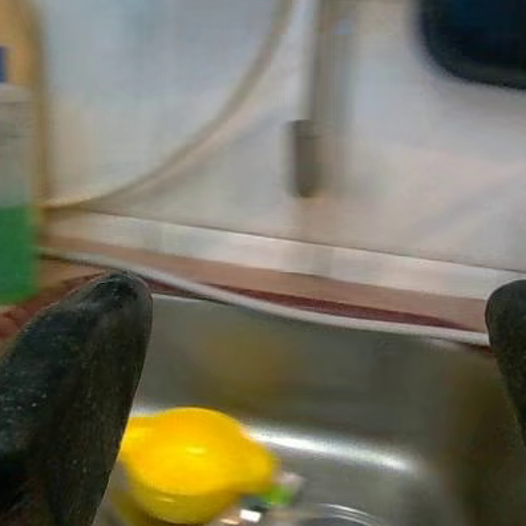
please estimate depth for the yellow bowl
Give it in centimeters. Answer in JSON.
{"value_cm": 47.2}
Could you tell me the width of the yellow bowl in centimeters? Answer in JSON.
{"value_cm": 10.9}
